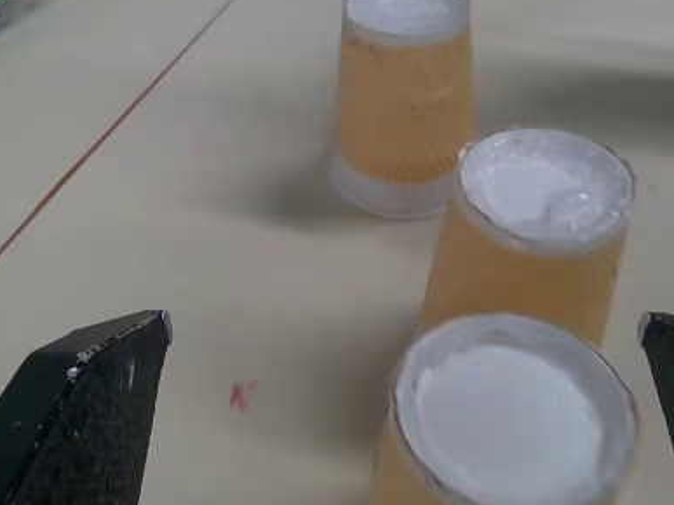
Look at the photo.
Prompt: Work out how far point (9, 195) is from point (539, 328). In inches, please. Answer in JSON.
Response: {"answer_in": 10.8}

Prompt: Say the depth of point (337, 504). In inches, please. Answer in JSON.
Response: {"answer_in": 8.8}

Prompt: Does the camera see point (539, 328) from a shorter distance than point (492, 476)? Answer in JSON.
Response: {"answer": false}

